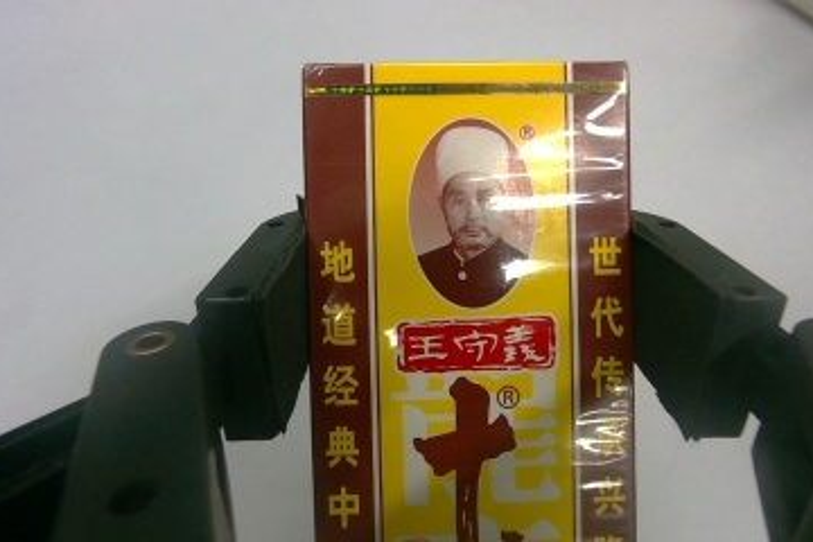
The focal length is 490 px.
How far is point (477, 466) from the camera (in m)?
0.087
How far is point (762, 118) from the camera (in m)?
0.270
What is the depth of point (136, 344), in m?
0.068
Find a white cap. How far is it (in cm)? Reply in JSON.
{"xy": [470, 145], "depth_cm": 8.9}
